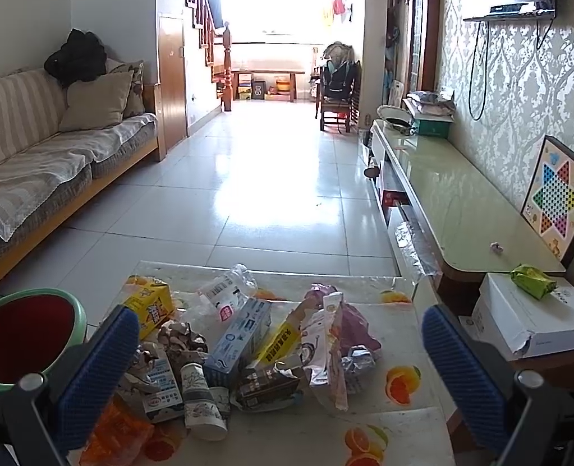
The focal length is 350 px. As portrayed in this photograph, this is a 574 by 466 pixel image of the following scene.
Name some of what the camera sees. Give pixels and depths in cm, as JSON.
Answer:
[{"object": "white box", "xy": [538, 321], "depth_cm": 55.6}, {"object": "paper cup", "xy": [202, 396], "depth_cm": 36.2}, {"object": "blue box", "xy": [241, 349], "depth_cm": 44.0}]

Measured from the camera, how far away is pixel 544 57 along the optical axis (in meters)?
0.793

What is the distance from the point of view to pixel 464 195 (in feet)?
3.647

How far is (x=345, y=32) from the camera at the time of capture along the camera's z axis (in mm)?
3388

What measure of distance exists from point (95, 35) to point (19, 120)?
41.62 inches

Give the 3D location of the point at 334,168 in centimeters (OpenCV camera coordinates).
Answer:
(34.2, -46.0, 242.9)

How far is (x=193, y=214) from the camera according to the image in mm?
1771

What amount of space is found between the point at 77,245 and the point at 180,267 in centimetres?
110.5

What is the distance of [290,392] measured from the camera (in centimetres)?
39.0

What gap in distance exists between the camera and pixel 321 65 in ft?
10.286

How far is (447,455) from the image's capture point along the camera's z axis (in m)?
0.331

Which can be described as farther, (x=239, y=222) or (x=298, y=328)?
(x=239, y=222)

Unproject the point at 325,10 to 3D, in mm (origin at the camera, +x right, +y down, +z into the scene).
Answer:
(485, -2718, 3585)

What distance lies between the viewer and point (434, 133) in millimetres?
1745

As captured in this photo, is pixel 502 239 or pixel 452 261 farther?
pixel 502 239

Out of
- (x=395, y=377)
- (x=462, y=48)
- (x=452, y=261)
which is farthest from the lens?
(x=462, y=48)

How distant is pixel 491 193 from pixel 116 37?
2.608m

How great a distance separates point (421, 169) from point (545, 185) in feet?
1.819
